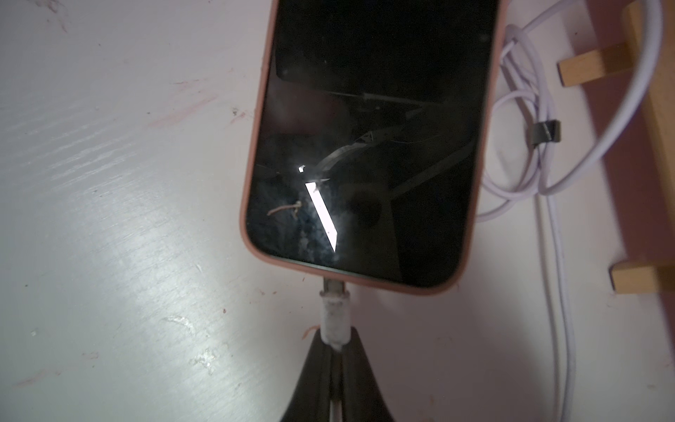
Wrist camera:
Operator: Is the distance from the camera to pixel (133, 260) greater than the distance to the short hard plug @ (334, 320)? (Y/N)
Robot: Y
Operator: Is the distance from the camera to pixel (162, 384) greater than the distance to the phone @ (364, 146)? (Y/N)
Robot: Y
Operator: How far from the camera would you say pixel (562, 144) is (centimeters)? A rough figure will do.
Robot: 18
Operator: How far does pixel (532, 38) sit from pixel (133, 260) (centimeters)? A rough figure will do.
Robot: 30
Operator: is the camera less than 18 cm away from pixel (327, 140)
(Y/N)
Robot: Y
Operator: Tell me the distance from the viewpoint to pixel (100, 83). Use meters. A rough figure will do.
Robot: 0.11
